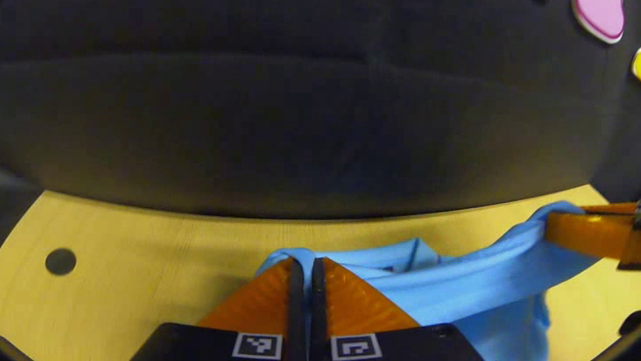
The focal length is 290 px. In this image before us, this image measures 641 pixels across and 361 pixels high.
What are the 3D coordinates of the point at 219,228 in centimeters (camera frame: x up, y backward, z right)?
(-7.2, -33.8, -12.5)

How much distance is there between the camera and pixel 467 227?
1.207 feet

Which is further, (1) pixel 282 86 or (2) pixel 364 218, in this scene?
(2) pixel 364 218

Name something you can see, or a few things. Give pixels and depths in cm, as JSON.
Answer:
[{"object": "pale wooden table", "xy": [145, 287], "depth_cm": 25.4}]

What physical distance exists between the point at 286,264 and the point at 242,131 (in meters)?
0.108

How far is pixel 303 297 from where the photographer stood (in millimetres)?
114

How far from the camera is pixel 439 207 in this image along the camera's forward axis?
36.2 cm

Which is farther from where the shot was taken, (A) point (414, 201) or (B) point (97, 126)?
(A) point (414, 201)

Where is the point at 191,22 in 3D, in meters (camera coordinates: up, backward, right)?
(0.089, -0.111, -0.066)

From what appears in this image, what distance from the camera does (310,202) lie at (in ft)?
0.983

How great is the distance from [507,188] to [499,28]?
11.40 inches

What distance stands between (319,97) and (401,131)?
7.5cm

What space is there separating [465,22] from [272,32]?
0.376 ft

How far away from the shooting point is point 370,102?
0.176 meters

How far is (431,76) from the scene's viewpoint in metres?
0.161

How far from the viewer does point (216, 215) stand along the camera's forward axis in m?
0.330

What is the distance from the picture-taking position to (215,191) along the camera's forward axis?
269 millimetres

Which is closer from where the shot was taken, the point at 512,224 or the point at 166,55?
the point at 166,55
